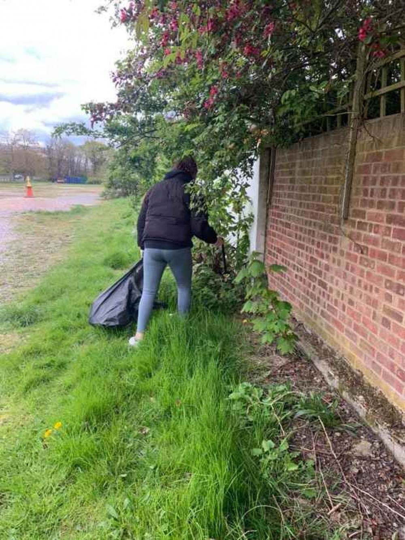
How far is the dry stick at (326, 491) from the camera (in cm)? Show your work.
Endpoints: (318, 460), (331, 512)
True span ≈ 25.9 cm
Apparent span = √((331 − 318)² + (512 − 460)²) = 54 px
Focal length ≈ 380 px
Distance = focal length × true span / apparent span = 380 × 25.9 / 54 = 182.3 cm
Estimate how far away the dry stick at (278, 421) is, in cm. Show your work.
Endpoints: (271, 404), (286, 437)
True span ≈ 22.1 cm
Apparent span = √((286 − 271)² + (437 − 404)²) = 36 px
Distance = focal length × true span / apparent span = 380 × 22.1 / 36 = 233.3 cm
